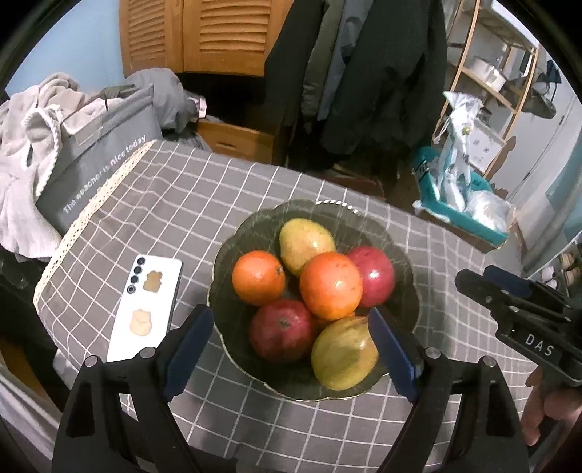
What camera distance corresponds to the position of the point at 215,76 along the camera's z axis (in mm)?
669

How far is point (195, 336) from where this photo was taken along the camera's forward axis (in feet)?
0.28

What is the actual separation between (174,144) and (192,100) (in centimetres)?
38.5

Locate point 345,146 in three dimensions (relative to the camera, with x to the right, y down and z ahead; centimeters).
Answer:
(13.9, -24.5, 50.5)

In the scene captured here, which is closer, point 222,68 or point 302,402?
point 302,402

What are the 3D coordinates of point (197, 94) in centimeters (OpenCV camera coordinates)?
(-36.3, -59.5, 67.9)

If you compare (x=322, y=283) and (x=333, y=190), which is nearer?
(x=322, y=283)

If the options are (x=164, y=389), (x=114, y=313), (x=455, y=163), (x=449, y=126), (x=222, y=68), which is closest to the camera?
(x=164, y=389)

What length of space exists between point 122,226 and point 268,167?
26.1 centimetres

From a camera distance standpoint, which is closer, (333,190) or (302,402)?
(302,402)

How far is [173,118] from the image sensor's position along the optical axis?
530mm

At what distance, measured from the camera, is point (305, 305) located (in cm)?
21.4

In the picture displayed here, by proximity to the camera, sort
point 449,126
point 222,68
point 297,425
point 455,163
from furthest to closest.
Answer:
point 222,68 → point 455,163 → point 449,126 → point 297,425

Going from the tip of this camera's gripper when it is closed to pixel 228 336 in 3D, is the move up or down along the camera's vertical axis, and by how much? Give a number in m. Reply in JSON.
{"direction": "down", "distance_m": 0.054}

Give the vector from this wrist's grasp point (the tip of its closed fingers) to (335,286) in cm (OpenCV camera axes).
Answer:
(4.0, 0.0, 5.6)

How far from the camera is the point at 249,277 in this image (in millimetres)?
222

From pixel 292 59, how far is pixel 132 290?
570 millimetres

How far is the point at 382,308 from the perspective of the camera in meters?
0.10

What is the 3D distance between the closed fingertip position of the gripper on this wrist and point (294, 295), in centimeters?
13.8

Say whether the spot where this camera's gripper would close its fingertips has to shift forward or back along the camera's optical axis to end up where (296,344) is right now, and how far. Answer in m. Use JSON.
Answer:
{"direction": "forward", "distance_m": 0.059}

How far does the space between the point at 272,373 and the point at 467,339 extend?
0.32m

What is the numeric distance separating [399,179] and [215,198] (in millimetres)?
577

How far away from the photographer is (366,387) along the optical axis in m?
0.17

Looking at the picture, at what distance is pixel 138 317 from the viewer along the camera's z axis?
8.26 inches

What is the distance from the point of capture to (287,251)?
25.3 cm

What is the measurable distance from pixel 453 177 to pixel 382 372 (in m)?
0.55

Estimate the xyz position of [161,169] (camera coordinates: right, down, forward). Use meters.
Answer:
(-0.230, -0.138, 0.338)
